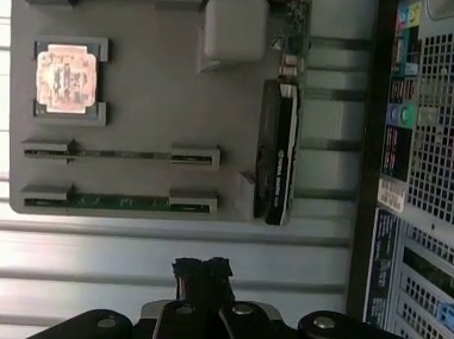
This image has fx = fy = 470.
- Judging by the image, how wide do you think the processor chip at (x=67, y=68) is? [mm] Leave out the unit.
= 43
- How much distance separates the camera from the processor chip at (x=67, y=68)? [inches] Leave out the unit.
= 13.3
